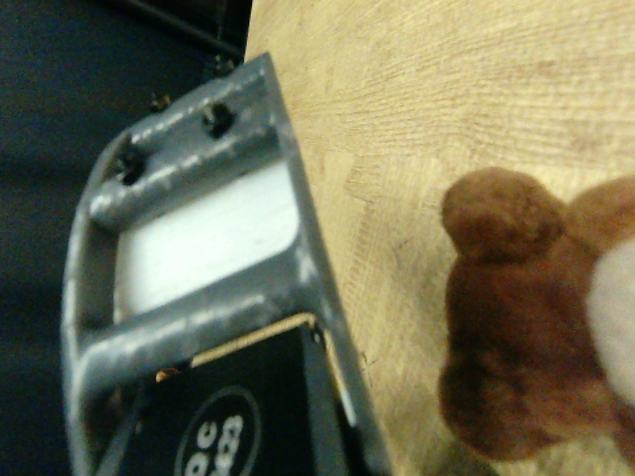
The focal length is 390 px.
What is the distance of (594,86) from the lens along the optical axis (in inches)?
3.63

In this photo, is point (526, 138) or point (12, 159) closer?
point (526, 138)

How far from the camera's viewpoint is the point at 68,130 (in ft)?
1.658

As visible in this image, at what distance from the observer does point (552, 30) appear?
102 millimetres

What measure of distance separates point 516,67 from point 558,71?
13mm

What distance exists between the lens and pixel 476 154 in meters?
0.122

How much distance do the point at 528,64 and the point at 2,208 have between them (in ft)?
1.983

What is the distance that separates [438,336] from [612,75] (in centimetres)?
8.2

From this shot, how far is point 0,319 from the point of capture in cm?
48.4

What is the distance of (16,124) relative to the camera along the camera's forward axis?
1.571 ft

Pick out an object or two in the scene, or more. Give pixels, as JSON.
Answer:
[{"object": "brown-white bear toy", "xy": [578, 324]}]

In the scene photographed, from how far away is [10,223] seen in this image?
480 millimetres

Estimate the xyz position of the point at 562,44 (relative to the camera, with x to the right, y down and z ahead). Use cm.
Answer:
(6.1, -4.8, 9.9)

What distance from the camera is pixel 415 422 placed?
13.4cm

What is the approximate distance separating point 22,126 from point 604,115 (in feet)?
2.051

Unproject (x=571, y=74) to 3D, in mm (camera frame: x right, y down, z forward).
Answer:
(61, -40, 97)
